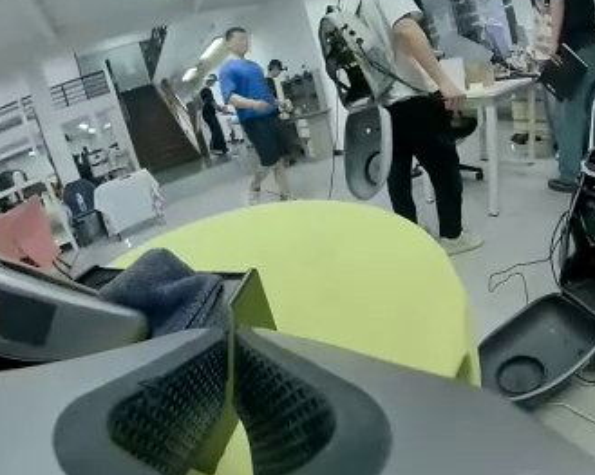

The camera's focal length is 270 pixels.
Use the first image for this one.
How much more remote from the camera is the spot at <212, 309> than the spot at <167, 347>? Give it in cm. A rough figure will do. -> 7
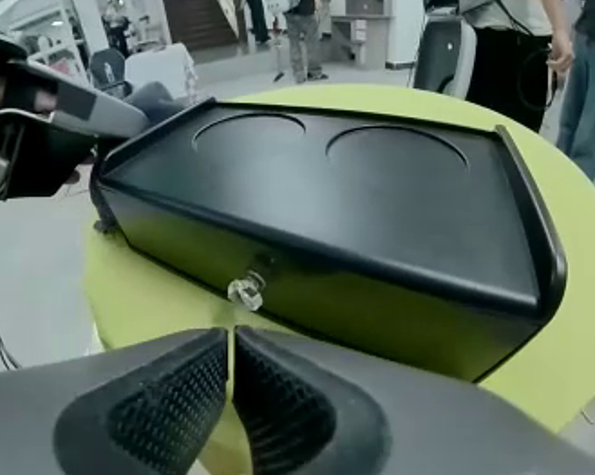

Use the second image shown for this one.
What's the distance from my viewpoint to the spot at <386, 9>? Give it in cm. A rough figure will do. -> 291
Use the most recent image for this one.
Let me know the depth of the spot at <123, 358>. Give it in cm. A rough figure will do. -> 7
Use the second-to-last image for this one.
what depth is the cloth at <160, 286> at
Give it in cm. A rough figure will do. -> 15
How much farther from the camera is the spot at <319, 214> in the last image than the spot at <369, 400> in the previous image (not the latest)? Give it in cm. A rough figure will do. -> 6
